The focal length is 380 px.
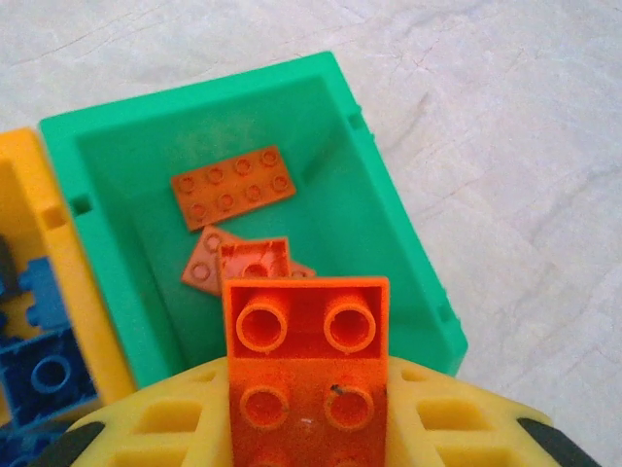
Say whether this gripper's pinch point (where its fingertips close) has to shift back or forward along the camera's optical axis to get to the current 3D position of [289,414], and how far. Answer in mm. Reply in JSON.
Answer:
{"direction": "back", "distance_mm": 22}

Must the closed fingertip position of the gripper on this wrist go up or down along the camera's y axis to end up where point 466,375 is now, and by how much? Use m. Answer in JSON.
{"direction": "down", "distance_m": 0.053}

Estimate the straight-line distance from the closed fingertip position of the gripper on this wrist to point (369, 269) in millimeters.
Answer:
105

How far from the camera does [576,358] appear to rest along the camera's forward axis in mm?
259

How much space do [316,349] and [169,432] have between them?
0.093 ft

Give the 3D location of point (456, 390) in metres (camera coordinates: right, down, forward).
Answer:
(0.028, 0.029, 0.071)

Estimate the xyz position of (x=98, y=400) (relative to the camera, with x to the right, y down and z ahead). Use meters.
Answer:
(-0.083, 0.067, 0.152)

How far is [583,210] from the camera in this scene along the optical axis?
284 millimetres

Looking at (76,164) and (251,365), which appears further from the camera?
(76,164)

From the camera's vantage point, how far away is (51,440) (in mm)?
161

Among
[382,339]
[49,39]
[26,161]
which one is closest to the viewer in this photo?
[382,339]

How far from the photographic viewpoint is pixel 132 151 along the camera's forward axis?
0.521 ft

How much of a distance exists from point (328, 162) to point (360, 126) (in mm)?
32

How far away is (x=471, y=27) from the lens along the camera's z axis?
0.953ft

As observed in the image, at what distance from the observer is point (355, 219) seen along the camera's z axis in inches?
7.34

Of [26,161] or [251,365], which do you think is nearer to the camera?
[251,365]

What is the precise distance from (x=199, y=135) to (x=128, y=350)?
0.096m

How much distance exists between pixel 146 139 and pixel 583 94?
335 millimetres

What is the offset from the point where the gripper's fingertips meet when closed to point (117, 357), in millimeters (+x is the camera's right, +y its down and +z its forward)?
(-64, 6, 33)

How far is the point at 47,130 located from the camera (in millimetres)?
133

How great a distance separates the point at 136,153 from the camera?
0.533ft

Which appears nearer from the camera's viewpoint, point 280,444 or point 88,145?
point 280,444

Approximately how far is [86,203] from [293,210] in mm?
117

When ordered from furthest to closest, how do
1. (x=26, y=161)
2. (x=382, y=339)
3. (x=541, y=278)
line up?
(x=541, y=278) > (x=26, y=161) > (x=382, y=339)

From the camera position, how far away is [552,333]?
0.258 meters

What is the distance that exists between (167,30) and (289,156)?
109 mm

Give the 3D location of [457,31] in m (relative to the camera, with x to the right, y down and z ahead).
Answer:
(0.115, -0.154, 0.286)
